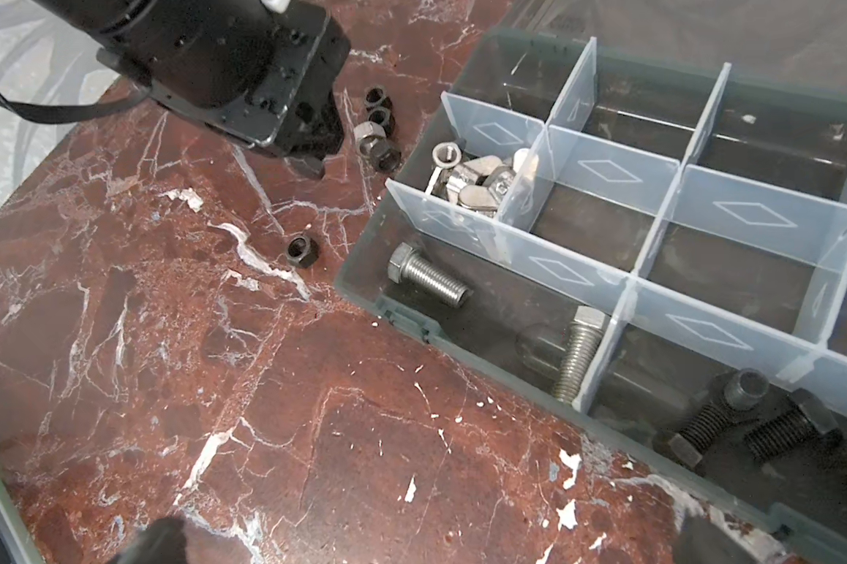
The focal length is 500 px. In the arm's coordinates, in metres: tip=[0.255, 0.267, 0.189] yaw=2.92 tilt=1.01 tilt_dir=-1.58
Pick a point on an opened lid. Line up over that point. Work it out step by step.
Opened lid: pixel (842, 8)
Where the gripper would land: (533, 546)
Offset right in the image ≈ 0.226 m
Offset up in the image ≈ 0.277 m
Image right, in the arm's axes = (cos(yaw), sin(yaw)) = (cos(2.92), sin(2.92)) = (-0.976, 0.220)
Image up, in the arm's axes = (-sin(yaw), cos(yaw)) = (-0.220, -0.976)
Move = offset right × image right + offset up × image up = 0.226 × (-0.976, 0.220) + 0.277 × (-0.220, -0.976) = (-0.282, -0.221) m
New position = tip + move = (0.255, 0.267) + (-0.282, -0.221) = (-0.027, 0.046) m
Distance to move = √((-0.282)² + (-0.221)²) = 0.358 m
Lined up to begin with (within 0.02 m)? 0.358 ≥ 0.02, so no
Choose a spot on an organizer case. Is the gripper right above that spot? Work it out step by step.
Organizer case: pixel (842, 557)
Where the gripper would land: (533, 546)
Offset right in the image ≈ 0.113 m
Offset up in the image ≈ -0.004 m
Image right, in the arm's axes = (cos(yaw), sin(yaw)) = (cos(2.92), sin(2.92)) = (-0.976, 0.220)
Image up, in the arm's axes = (-sin(yaw), cos(yaw)) = (-0.220, -0.976)
Move = offset right × image right + offset up × image up = 0.113 × (-0.976, 0.220) + (-0.004) × (-0.220, -0.976) = (-0.109, 0.029) m
New position = tip + move = (0.255, 0.267) + (-0.109, 0.029) = (0.146, 0.296) m
Distance to move = √((-0.109)² + 0.029²) = 0.113 m
Lined up (within 0.02 m)? 0.113 ≥ 0.02, so no
